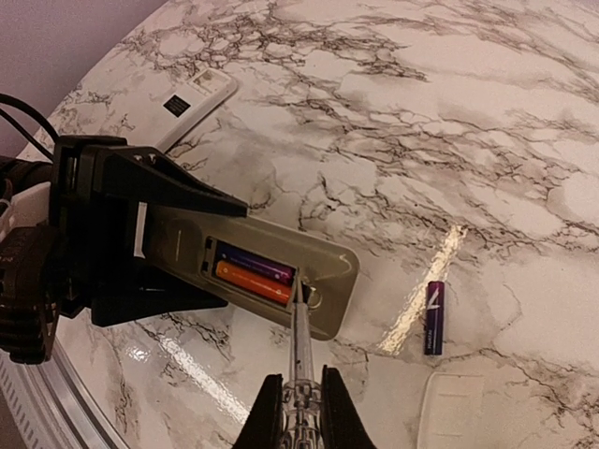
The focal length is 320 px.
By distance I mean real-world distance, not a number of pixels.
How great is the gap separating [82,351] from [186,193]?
19.3cm

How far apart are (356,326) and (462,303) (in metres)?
0.066

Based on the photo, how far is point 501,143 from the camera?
0.676ft

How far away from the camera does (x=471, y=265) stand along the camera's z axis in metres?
0.178

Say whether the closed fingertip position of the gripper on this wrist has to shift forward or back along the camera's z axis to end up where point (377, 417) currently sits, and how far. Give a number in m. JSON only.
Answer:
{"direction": "forward", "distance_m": 0.062}

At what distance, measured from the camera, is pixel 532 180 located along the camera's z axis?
188 millimetres

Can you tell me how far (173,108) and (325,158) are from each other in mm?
165

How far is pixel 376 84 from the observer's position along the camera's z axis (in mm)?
260

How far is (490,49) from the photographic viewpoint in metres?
0.249

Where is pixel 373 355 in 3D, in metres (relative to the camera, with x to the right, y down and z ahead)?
(0.047, 0.077, 0.172)

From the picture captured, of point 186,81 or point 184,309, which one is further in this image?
point 186,81

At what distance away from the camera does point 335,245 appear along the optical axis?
0.486ft

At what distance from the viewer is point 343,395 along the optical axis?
0.076 m

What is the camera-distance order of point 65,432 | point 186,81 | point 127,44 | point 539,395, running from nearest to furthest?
point 539,395 < point 65,432 < point 186,81 < point 127,44

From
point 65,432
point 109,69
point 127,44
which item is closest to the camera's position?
point 65,432

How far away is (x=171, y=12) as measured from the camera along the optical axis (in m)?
0.471

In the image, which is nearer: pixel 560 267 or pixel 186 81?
pixel 560 267

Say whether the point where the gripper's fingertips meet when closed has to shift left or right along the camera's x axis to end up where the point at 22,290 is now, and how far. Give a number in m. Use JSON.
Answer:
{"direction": "left", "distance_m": 0.079}

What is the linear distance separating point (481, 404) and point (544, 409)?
4.4 cm

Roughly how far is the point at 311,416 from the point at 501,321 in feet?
0.474

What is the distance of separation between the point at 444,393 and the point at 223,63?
1.221 ft

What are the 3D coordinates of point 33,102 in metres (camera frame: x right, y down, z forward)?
(-0.498, -0.230, 0.452)

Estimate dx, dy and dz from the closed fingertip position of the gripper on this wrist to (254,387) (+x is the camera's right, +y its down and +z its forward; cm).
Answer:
(-2.6, 5.1, 8.7)

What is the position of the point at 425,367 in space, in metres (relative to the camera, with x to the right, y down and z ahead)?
(0.076, 0.083, 0.161)

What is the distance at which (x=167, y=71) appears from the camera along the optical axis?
14.38 inches

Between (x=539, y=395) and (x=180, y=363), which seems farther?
(x=180, y=363)

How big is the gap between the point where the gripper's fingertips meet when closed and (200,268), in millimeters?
95
